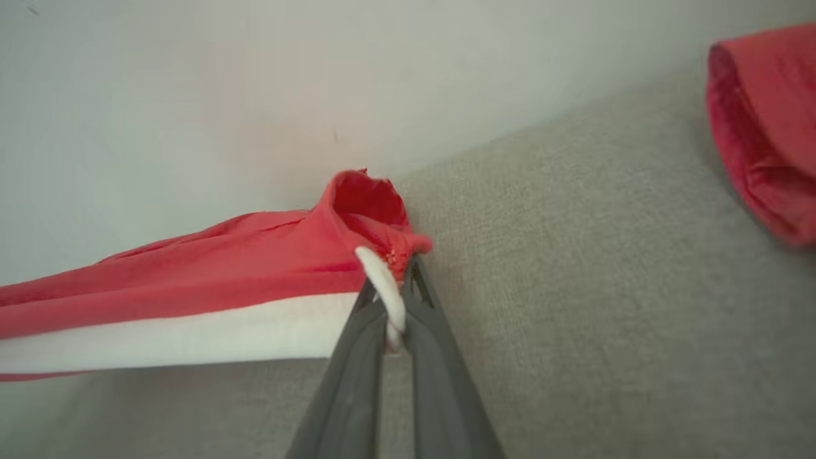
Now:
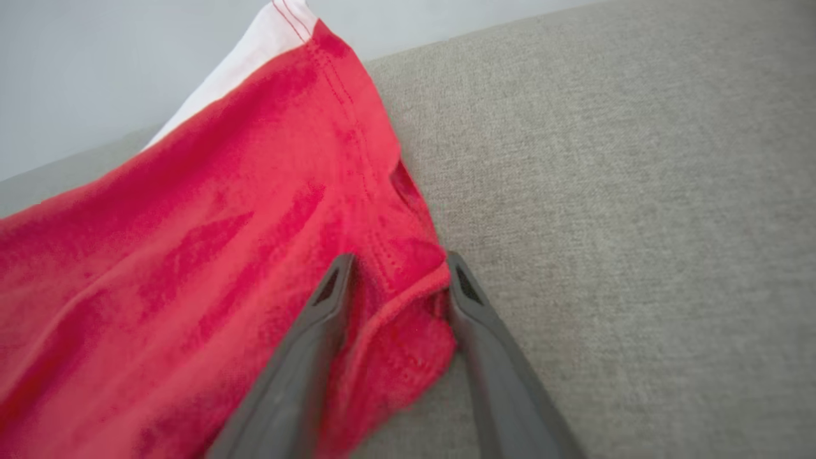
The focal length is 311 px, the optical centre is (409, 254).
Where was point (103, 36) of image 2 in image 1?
[158, 198]
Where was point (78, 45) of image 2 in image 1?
[139, 205]
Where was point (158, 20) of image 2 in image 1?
[198, 184]
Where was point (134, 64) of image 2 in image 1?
[181, 214]
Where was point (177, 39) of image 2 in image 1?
[213, 194]
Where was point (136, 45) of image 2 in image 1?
[183, 202]
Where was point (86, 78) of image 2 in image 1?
[144, 228]
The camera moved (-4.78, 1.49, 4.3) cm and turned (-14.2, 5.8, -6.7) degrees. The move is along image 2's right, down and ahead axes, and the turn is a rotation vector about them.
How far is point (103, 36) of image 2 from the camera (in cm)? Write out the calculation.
Same point in image 1: (158, 198)
Lens distortion: too large to triangulate
Estimated depth ≈ 31.0 cm
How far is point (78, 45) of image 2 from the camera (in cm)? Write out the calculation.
Same point in image 1: (139, 205)
Lens distortion: too large to triangulate
Estimated depth ≈ 31.7 cm
